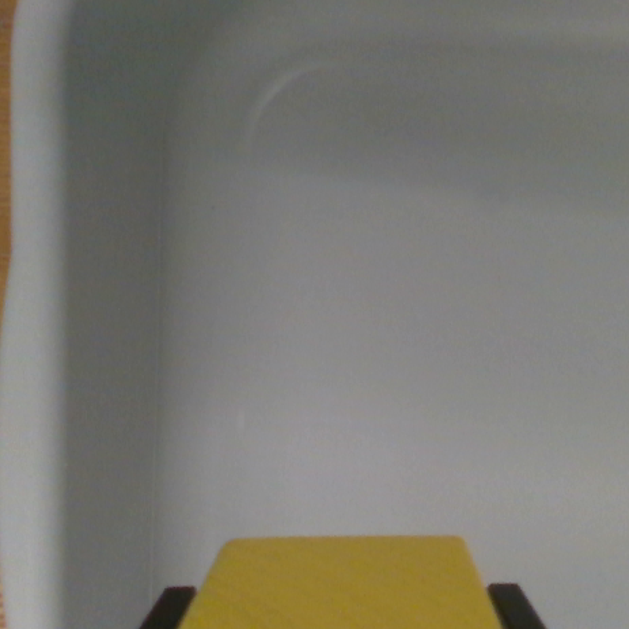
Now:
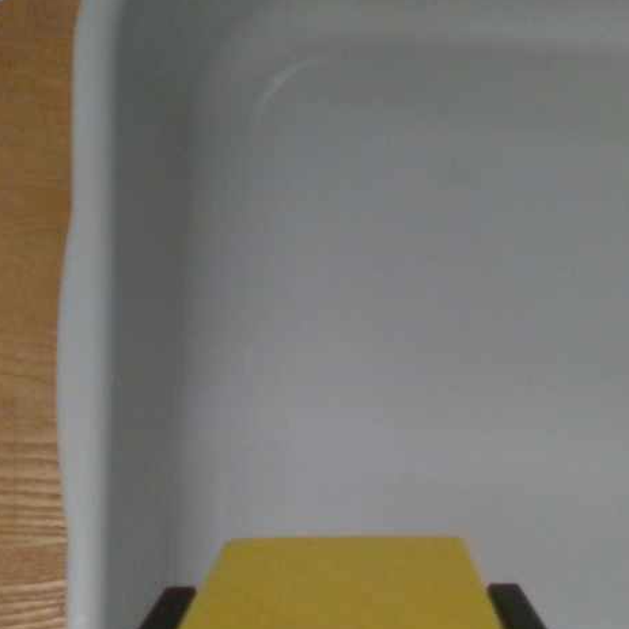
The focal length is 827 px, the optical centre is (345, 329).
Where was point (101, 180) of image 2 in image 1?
[48, 218]
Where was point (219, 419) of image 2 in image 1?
[206, 490]
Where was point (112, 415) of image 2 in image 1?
[66, 514]
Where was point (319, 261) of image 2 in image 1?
[325, 302]
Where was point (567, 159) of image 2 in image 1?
[619, 179]
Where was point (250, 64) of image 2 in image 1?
[241, 68]
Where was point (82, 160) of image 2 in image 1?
[23, 195]
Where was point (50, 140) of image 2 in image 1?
[3, 160]
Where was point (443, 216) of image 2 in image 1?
[472, 248]
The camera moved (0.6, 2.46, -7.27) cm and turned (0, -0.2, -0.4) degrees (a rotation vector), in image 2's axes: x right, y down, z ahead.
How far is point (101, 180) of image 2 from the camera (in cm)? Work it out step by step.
Same point in image 1: (48, 218)
Lens distortion: small
Without the rotation = (48, 218) rotated by (0, 0.2, 0.4) degrees = (52, 216)
Disparity in x = 52 − 101 = -49 px
Pixels from centre = 52 − 345 = -293 px
Depth = (focal length × move right − pixels from centre × move ahead) / disparity = (827 × 0.6 − (-293) × (-7.27)) / (-49) = (496.2 − 2130.11) / (-49) = -1633.91 / (-49) = 33.3 cm
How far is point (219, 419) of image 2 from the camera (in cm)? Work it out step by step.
Same point in image 1: (206, 490)
Lens distortion: small
Without the rotation = (206, 490) rotated by (0, 0.2, 0.4) degrees = (208, 489)
Disparity in y = 489 − 419 = 70 px
Pixels from centre = 489 − 329 = 160 px
Depth = (focal length × move down − pixels from centre × move ahead) / disparity = (827 × 2.46 − 160 × (-7.27)) / 70 = (2034.42 − (-1163.2)) / 70 = 3197.62 / 70 = 45.7 cm
